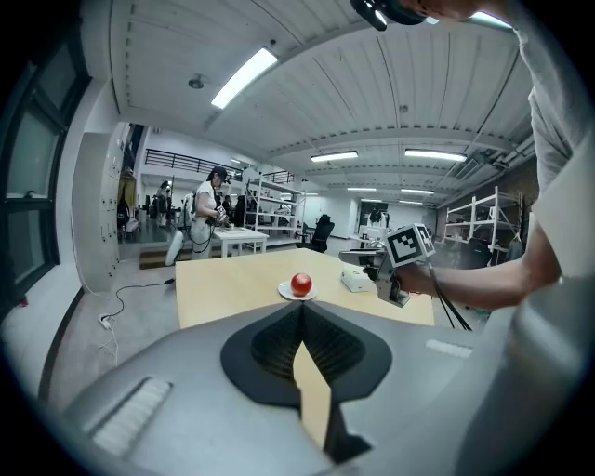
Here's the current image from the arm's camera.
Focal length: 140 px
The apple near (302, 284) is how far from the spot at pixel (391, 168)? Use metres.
4.59 m.
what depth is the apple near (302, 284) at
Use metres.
0.47 m.
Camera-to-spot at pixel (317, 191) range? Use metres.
5.48 m.
